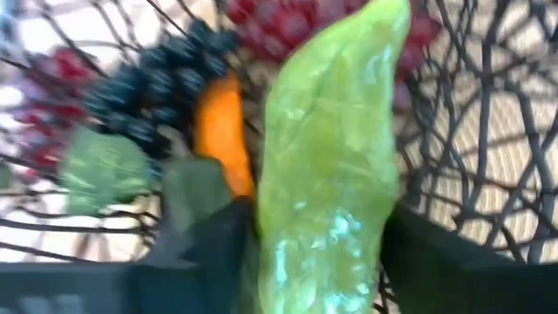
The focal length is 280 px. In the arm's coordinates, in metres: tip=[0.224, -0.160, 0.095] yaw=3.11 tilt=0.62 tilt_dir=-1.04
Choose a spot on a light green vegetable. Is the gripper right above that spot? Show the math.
Light green vegetable: pixel (327, 174)
Going straight down, the gripper lands at: (309, 206)
Error right in the image ~ 0.012 m
Error up in the image ~ 0.010 m
Image right, in the arm's axes = (cos(yaw), sin(yaw)) = (cos(3.11), sin(3.11)) = (-1.000, 0.032)
Image up, in the arm's axes = (-sin(yaw), cos(yaw)) = (-0.032, -1.000)
Move = error right * image right + error up * image up = 0.012 * (-1.000, 0.032) + 0.010 * (-0.032, -1.000) = (-0.012, -0.010) m
Target = tip + move = (0.224, -0.160) + (-0.012, -0.010) = (0.212, -0.170) m
Distance to move = sqrt((-0.012)**2 + (-0.010)**2) = 0.016 m
Lined up (within 0.02 m)? 0.016 < 0.02, so yes
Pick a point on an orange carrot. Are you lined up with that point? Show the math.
Orange carrot: pixel (221, 131)
Going straight down, the gripper lands at: (309, 206)
Error right in the image ~ -0.067 m
Error up in the image ~ 0.046 m
Image right, in the arm's axes = (cos(yaw), sin(yaw)) = (cos(3.11), sin(3.11)) = (-1.000, 0.032)
Image up, in the arm's axes = (-sin(yaw), cos(yaw)) = (-0.032, -1.000)
Move = error right * image right + error up * image up = -0.067 * (-1.000, 0.032) + 0.046 * (-0.032, -1.000) = (0.066, -0.048) m
Target = tip + move = (0.224, -0.160) + (0.066, -0.048) = (0.290, -0.208) m
Distance to move = sqrt(0.066**2 + (-0.048)**2) = 0.082 m
Lined up (within 0.02 m)? 0.082 >= 0.02, so no
